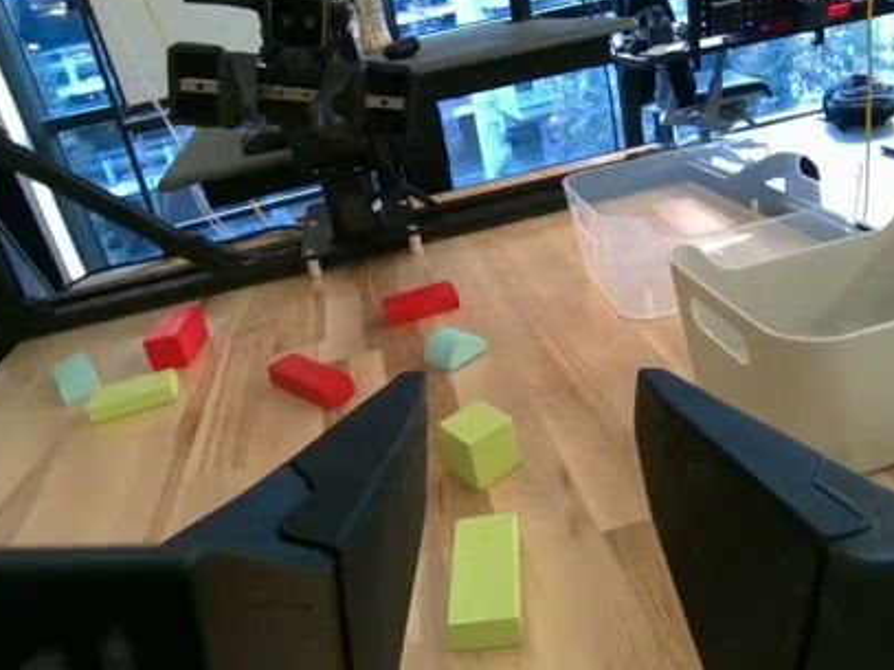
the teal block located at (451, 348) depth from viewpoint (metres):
0.507
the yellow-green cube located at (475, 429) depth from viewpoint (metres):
0.378
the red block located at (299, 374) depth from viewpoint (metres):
0.507
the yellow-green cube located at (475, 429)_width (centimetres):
4.2
